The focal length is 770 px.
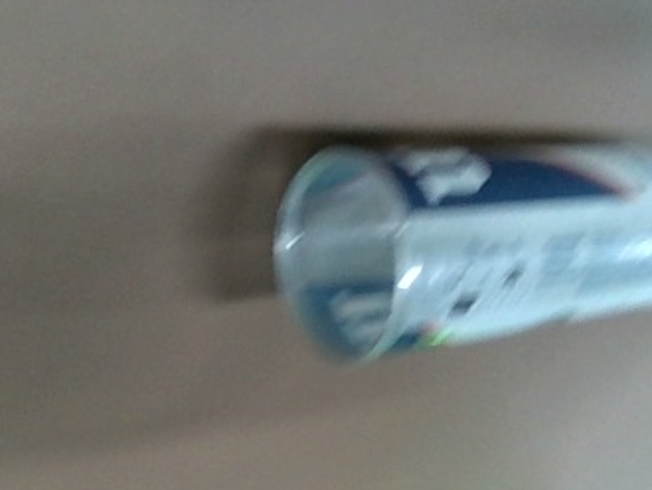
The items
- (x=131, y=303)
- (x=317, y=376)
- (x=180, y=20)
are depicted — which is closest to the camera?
(x=180, y=20)

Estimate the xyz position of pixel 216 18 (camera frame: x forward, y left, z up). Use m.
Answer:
(0.247, 0.035, 0.073)

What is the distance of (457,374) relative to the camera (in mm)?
427

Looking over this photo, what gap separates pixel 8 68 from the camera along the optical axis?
0.726 feet

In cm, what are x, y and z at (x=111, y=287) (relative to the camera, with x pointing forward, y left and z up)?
(27.9, 7.9, -1.6)

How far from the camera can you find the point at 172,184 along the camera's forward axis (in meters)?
0.27

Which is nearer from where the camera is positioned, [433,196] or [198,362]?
[433,196]

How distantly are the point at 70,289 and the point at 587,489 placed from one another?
1.617 ft

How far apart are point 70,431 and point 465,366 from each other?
0.22 metres

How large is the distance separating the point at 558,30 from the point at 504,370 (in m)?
0.21

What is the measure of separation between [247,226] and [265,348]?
0.219ft

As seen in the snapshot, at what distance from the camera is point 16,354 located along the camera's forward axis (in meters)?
0.27

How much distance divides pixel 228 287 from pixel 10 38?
12.9 cm

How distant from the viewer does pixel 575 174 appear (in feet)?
1.02

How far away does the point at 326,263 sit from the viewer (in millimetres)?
297

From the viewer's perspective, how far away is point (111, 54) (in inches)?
9.26

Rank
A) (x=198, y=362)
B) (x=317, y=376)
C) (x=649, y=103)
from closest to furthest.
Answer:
(x=198, y=362), (x=317, y=376), (x=649, y=103)

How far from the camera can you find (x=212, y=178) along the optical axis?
0.28m

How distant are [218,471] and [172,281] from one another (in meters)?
0.12

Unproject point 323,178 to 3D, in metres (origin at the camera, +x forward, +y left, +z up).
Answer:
(0.289, 0.001, 0.025)

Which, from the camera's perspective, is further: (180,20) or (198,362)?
(198,362)

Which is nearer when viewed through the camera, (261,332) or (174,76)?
(174,76)

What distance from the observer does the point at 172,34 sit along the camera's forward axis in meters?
0.24
